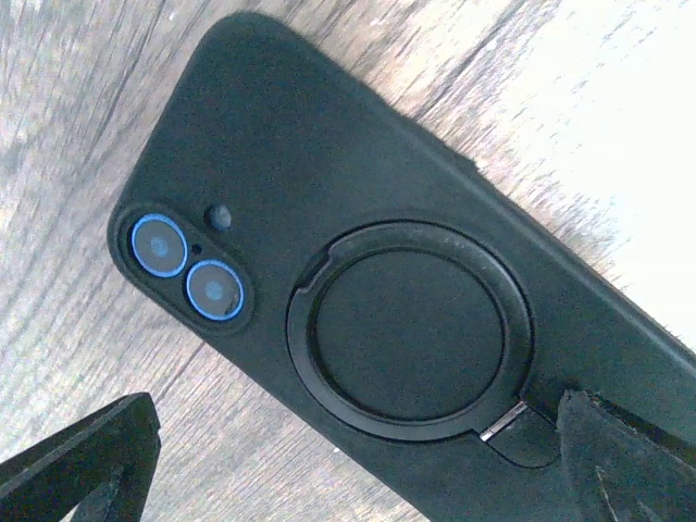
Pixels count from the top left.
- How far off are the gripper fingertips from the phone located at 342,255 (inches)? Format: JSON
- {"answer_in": 1.5}
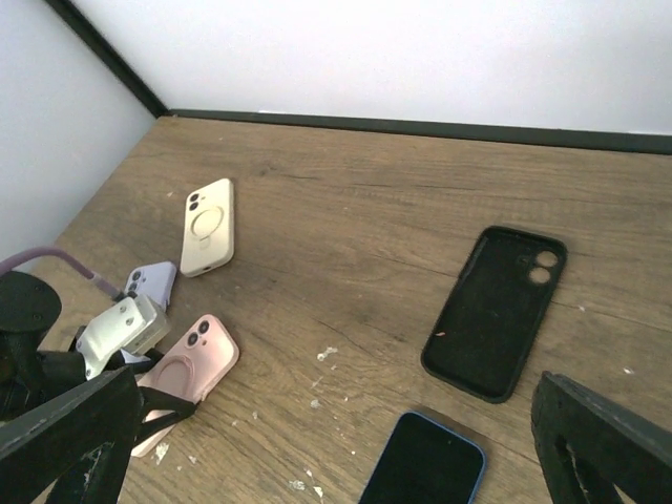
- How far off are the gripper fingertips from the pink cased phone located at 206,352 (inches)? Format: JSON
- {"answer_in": 14.9}
